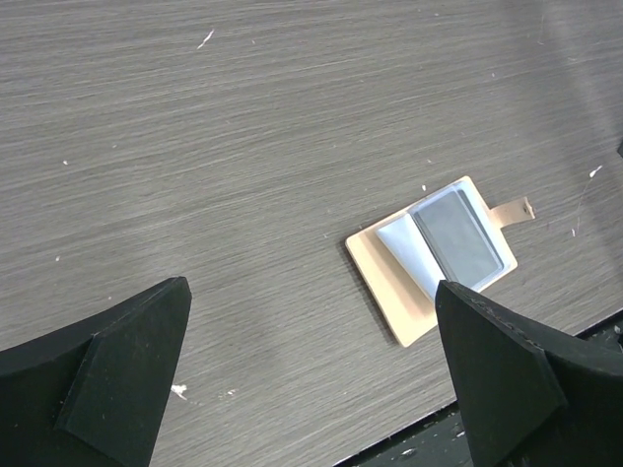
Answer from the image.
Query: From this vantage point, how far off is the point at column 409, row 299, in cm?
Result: 37.2 cm
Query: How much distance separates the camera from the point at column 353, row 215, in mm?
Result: 380 mm
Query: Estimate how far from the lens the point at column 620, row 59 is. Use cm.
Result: 54.1 cm
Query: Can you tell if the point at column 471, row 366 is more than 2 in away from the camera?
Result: Yep
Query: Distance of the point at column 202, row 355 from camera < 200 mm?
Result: Nope
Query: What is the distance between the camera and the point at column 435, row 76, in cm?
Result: 44.3 cm
